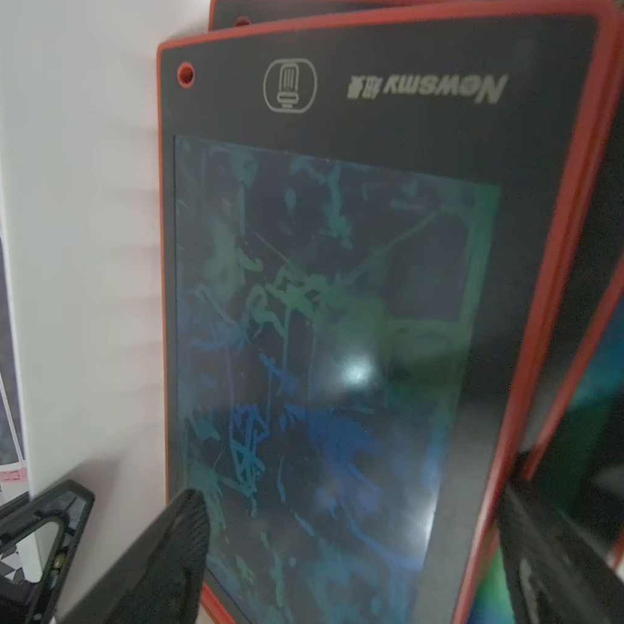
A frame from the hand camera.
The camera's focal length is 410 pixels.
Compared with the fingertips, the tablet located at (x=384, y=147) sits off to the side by 1.5 centimeters to the right.
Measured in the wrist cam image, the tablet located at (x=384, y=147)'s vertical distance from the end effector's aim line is 7.1 centimeters up.
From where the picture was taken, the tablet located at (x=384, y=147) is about 8.6 centimeters away.
